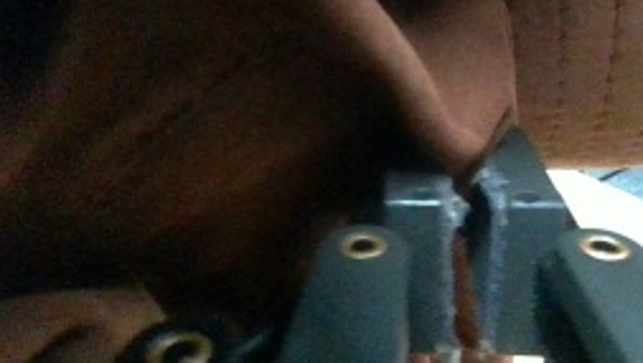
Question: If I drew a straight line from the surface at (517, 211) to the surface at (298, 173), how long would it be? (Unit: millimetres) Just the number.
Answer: 34

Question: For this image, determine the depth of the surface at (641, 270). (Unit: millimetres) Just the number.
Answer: 64

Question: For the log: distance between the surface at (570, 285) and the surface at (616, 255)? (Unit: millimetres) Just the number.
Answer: 9

